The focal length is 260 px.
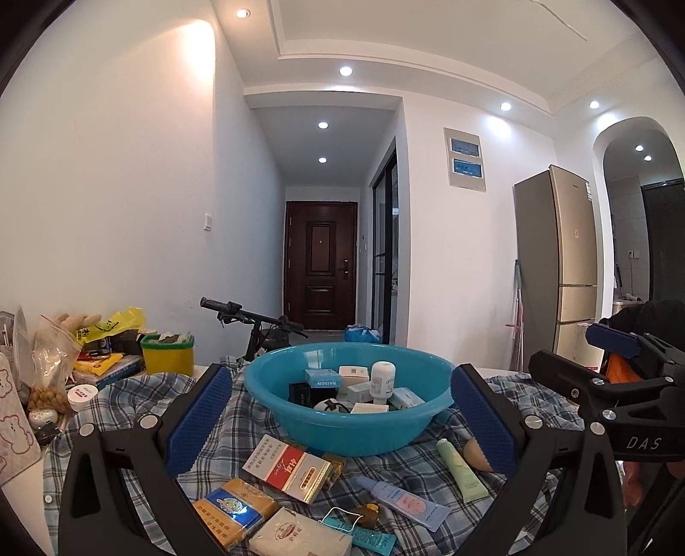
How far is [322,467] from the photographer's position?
0.231m

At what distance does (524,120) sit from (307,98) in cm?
195.8

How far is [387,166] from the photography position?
8.376ft

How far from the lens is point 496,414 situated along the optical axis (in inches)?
2.88

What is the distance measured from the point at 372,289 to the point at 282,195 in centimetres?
203.4

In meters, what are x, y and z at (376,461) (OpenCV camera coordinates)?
(0.045, 0.224, 0.287)

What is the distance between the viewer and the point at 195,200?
117.7 cm

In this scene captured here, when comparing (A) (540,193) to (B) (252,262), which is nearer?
(A) (540,193)

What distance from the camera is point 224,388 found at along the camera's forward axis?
100mm

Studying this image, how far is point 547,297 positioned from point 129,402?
82.29 inches

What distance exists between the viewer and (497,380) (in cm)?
53.5

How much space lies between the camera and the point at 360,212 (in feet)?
13.724

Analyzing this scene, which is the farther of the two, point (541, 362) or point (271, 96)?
point (271, 96)

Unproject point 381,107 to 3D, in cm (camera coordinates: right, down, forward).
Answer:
(32.4, -151.1, 179.2)

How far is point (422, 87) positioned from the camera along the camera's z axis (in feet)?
5.009

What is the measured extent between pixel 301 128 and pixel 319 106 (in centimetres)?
46.9

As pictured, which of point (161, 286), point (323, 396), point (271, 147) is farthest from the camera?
point (271, 147)

